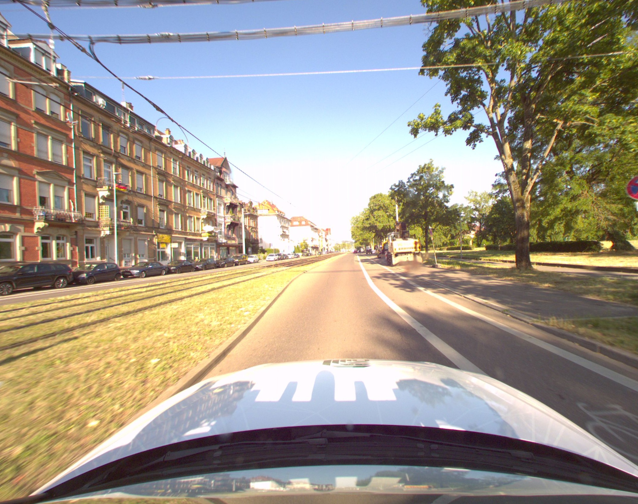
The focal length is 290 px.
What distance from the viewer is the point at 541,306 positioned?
6.74 meters

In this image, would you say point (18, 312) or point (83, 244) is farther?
point (83, 244)

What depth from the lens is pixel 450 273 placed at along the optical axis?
16.0 metres

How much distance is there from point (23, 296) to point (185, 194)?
27.6 meters

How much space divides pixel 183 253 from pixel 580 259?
136 ft

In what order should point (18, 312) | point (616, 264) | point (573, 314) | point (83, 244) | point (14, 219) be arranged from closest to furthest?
1. point (573, 314)
2. point (18, 312)
3. point (616, 264)
4. point (14, 219)
5. point (83, 244)

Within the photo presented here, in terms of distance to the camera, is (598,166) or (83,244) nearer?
(598,166)

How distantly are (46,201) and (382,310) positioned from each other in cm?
3086

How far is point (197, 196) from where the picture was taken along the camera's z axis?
4486 cm

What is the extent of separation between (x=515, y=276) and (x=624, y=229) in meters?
15.2

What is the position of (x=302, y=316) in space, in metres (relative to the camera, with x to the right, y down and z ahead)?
(-0.38, 1.57, 7.13)

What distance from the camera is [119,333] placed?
5.50 metres

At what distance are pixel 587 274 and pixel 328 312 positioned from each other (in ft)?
37.9

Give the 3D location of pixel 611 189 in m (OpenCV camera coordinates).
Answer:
(19.60, -4.11, 17.49)

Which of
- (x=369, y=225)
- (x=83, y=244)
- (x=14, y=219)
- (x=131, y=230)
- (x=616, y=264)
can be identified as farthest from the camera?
(x=369, y=225)

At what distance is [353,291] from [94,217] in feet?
90.1

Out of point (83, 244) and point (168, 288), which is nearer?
point (168, 288)

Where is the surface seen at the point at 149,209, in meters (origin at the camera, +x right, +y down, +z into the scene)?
(-19.22, -4.76, 34.40)

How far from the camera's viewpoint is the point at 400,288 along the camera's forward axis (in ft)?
38.2

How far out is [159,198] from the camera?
3582 centimetres

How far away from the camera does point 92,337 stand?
5.39 m

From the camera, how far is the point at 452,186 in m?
28.3

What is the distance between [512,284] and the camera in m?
10.3
